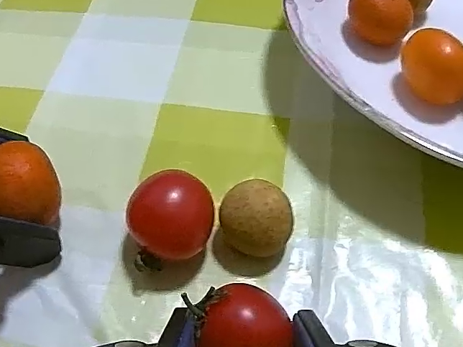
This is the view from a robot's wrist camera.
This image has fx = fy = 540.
1. In the camera view, which way is the dark tomato at pixel (x=247, y=333) from the red cherry tomato at pixel (x=172, y=203): left or right?
right
2. Measured from the camera, is the green-and-white checked cloth at pixel (x=116, y=29) farther or closer than the red cherry tomato at pixel (x=172, y=203)?
farther
3. To get the green-and-white checked cloth at pixel (x=116, y=29) over to the dark tomato at pixel (x=247, y=333), would it have to go right or left in the image?
right
